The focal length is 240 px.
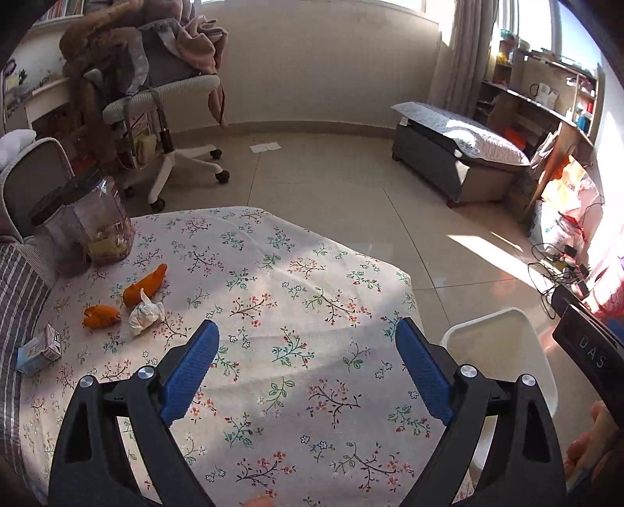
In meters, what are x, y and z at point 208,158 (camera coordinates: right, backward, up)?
(-0.565, -1.200, 0.569)

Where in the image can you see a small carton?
(39, 353)

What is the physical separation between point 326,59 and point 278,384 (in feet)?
5.705

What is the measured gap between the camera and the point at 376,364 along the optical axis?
0.241 m

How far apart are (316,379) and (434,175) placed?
1.142 m

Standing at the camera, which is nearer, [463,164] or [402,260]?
[402,260]

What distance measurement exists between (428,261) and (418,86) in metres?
1.433

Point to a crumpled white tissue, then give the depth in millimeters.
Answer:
(145,312), 253 millimeters

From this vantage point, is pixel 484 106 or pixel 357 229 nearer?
pixel 357 229

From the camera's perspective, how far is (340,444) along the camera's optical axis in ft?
0.602

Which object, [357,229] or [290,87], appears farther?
[290,87]

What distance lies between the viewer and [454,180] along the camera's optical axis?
91.3 centimetres

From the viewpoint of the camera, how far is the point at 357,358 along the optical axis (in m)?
0.248

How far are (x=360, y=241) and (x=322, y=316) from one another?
541 millimetres

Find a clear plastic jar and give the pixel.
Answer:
(97, 230)

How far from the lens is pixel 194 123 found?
1.422 metres

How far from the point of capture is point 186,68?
62.8cm

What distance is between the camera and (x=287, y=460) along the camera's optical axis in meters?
0.171

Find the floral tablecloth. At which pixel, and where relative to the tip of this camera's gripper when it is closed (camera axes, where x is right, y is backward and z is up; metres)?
[272, 312], offset (-0.043, -0.165, -0.033)

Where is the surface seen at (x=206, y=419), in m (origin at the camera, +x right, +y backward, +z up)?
(-0.108, -0.197, -0.172)

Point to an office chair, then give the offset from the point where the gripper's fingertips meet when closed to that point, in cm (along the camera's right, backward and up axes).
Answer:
[175, 93], offset (-46.6, -47.5, 61.8)

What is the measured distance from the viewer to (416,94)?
4.393ft
